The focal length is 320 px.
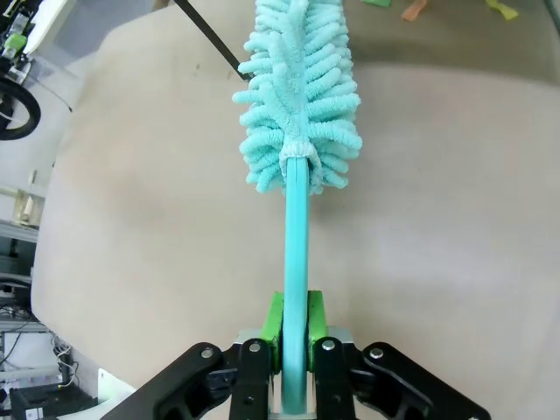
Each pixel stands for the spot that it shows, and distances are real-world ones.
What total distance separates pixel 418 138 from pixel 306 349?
230 millimetres

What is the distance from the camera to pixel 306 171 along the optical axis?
136 mm

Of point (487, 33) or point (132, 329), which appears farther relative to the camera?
point (132, 329)

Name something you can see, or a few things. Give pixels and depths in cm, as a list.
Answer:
- slim teal handle [297,236]: 12.8 cm

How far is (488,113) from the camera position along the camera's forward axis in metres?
0.24

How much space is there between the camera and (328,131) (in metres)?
0.14

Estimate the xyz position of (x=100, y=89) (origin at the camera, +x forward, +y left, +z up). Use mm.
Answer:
(471, 318, 230)

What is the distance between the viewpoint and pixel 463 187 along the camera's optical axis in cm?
24.4

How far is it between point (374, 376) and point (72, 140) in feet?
1.93

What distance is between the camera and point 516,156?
22.8 cm

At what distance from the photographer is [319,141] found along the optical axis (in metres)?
0.14

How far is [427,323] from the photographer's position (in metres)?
0.23

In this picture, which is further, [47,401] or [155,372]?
[47,401]

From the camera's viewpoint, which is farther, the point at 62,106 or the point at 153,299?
the point at 62,106

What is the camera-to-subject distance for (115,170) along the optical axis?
16.01 inches

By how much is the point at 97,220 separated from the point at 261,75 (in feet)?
1.21

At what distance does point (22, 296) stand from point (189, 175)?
1.78 metres

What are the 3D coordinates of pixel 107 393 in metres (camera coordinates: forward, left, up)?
(0.481, 0.329, -0.339)
